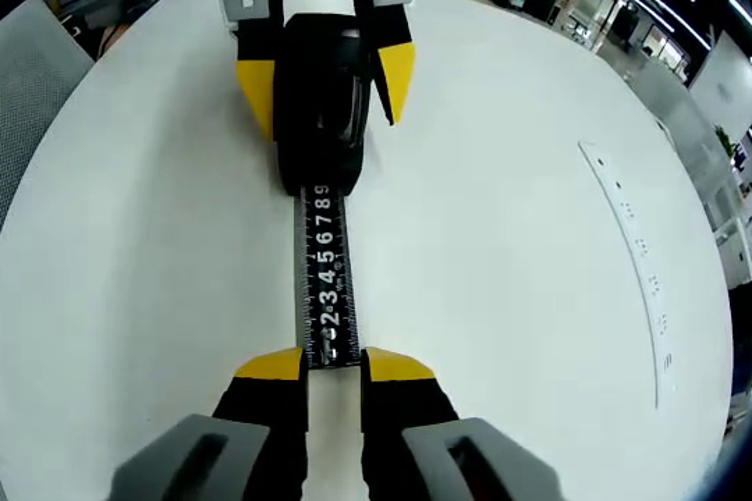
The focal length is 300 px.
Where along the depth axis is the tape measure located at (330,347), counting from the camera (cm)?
about 11.8 cm
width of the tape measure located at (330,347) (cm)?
about 2.3 cm
